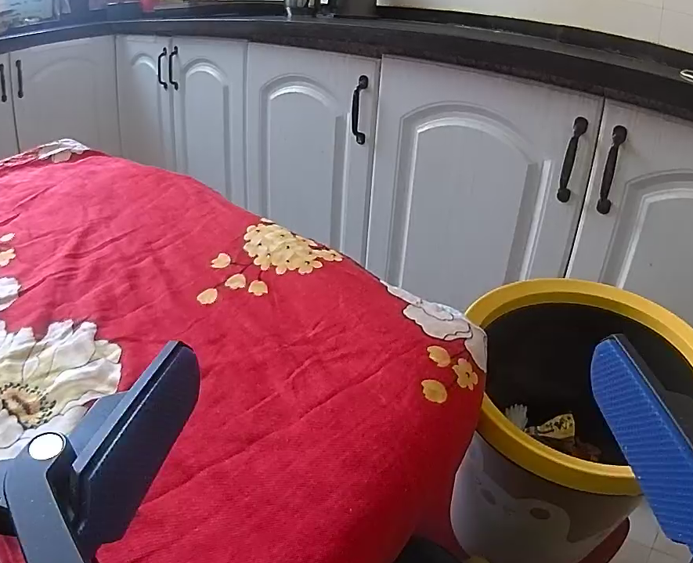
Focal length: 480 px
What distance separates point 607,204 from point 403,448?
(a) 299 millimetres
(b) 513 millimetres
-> (b) 513 millimetres
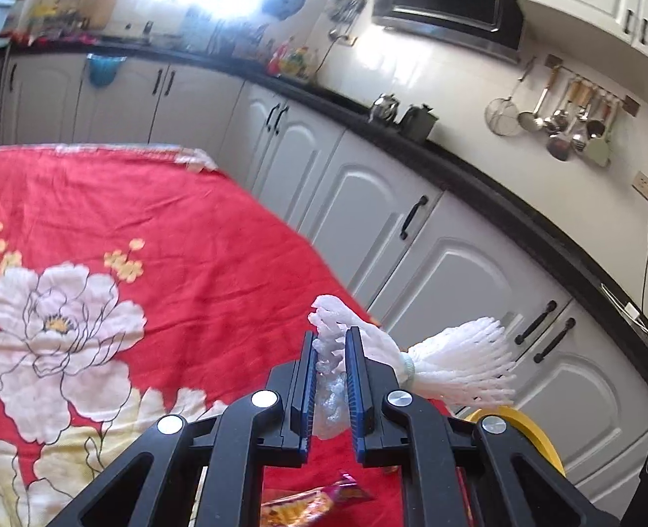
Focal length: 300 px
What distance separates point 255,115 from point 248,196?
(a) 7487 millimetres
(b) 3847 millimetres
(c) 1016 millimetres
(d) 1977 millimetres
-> (c) 1016 millimetres
